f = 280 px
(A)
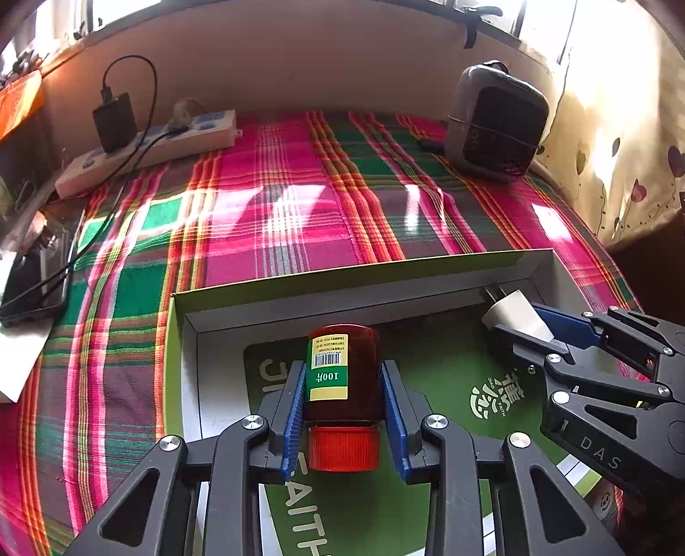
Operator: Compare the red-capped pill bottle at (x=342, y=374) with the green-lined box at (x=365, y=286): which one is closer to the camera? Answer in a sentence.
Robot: The red-capped pill bottle is nearer the lens.
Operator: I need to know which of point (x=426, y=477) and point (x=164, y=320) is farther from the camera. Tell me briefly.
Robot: point (x=164, y=320)
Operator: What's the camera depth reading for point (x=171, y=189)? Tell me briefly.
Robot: About 211 mm.
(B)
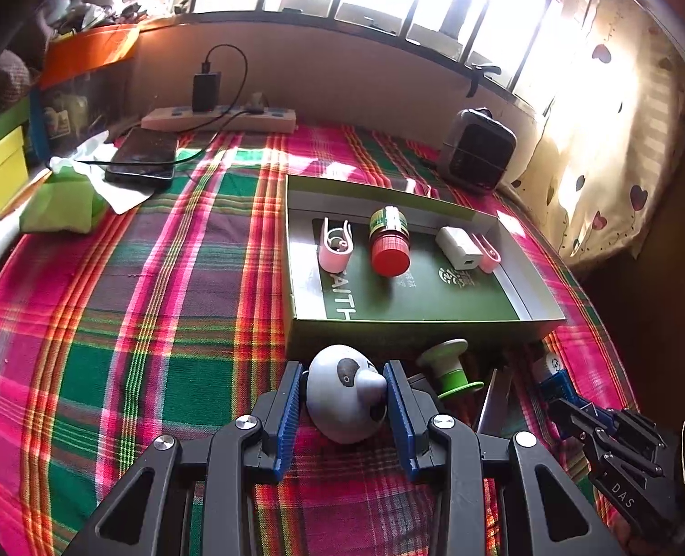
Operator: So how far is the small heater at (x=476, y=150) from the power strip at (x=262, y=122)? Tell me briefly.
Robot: roughly 331 mm
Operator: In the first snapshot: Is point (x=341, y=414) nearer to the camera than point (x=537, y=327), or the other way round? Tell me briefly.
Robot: Looks like point (x=341, y=414).
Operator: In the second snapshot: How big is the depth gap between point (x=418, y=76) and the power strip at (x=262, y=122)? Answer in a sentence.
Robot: Point (x=418, y=76) is farther by 69 mm.
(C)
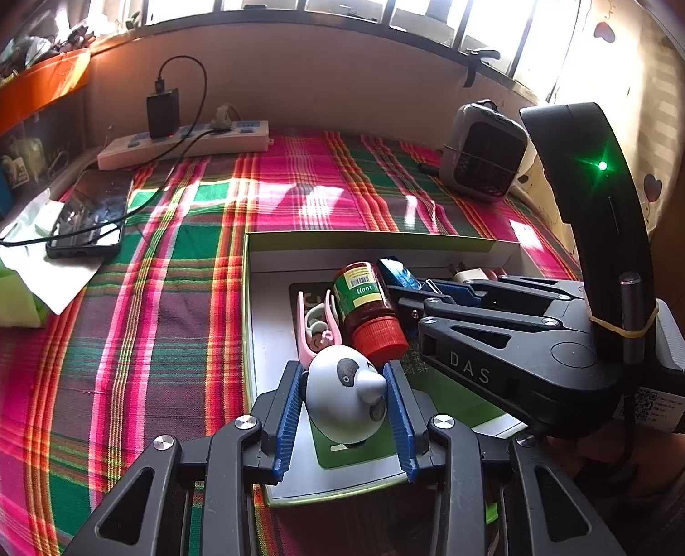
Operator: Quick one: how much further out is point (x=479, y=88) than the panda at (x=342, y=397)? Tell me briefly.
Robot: About 300 mm further away.
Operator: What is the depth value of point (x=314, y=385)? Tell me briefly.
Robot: Roughly 103 mm.
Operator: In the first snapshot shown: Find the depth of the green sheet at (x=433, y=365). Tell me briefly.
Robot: 135 mm or so.
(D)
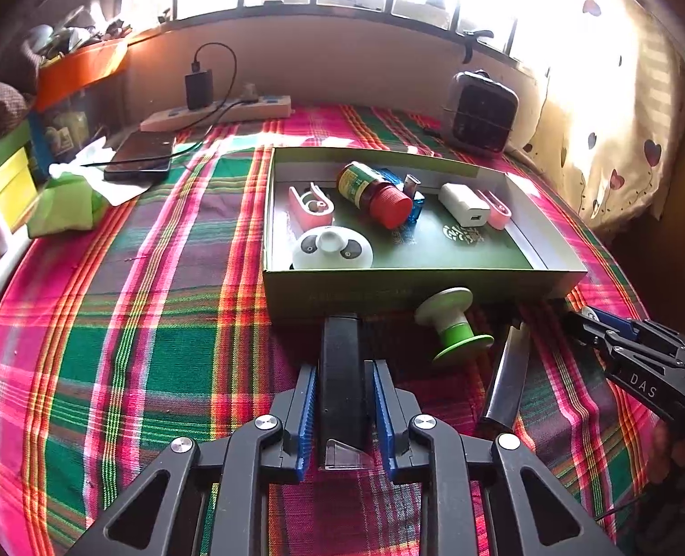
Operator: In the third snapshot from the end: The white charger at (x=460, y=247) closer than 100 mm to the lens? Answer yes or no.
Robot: No.
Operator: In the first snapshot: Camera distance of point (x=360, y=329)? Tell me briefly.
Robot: 107 mm.
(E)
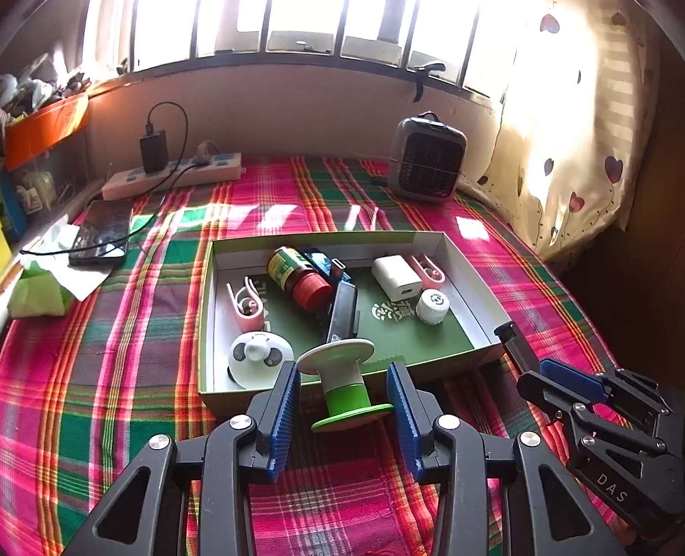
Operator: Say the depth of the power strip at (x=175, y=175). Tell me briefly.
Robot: About 364 mm.
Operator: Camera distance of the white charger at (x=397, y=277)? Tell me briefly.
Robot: Estimated at 244 mm.
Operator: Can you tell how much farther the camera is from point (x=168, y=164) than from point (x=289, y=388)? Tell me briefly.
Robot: Roughly 294 mm farther from the camera.
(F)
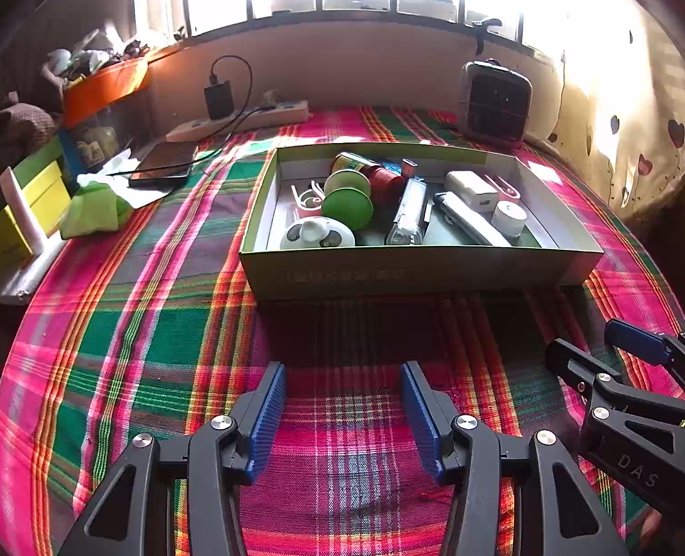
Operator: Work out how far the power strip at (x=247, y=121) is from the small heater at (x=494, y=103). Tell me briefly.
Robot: Around 383 mm, point to point.
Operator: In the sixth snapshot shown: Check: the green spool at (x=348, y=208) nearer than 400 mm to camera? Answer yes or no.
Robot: Yes.
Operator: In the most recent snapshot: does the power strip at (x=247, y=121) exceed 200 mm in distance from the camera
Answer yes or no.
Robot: Yes.
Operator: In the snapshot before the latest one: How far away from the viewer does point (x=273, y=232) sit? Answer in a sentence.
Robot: The camera is 307 mm from point (x=273, y=232).
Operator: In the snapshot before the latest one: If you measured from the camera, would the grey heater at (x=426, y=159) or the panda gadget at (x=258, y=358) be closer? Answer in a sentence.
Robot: It looks like the panda gadget is nearer.
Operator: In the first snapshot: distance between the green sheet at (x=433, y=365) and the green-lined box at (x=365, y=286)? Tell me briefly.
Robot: Just about 55 mm.
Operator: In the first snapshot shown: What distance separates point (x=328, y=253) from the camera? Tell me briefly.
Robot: Depth: 178 mm.
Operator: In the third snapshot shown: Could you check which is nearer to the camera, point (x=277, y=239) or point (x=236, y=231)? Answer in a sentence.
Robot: Point (x=277, y=239) is closest.
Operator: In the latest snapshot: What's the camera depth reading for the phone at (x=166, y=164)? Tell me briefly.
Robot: 272 mm from the camera.
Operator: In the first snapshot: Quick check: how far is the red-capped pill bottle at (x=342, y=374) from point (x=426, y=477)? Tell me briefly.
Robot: Roughly 47 mm in a straight line.
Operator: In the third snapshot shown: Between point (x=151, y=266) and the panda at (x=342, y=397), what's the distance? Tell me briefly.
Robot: Somewhere around 167 mm.
